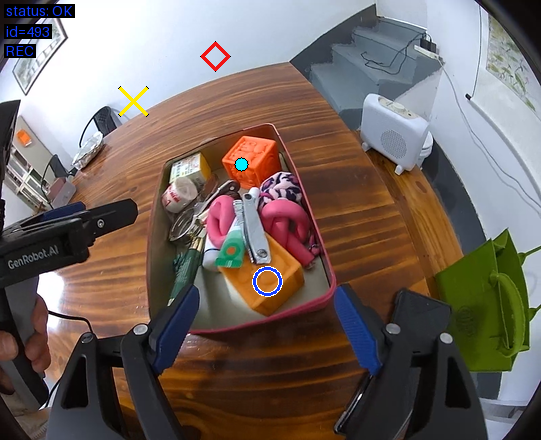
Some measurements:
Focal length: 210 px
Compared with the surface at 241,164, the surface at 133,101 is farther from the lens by 48.9 inches.
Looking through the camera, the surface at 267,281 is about 6.4 inches away.
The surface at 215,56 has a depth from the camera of 50.3 inches.
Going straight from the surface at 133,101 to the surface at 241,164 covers 86.2 inches.
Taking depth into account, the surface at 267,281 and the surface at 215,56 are 76.4 inches apart.
